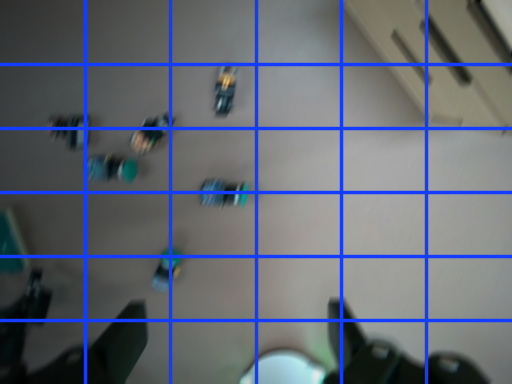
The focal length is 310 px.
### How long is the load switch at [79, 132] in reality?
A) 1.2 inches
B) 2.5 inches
B

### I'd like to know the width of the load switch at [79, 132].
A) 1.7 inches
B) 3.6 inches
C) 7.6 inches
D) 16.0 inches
A

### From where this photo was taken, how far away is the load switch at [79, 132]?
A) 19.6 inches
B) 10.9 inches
A

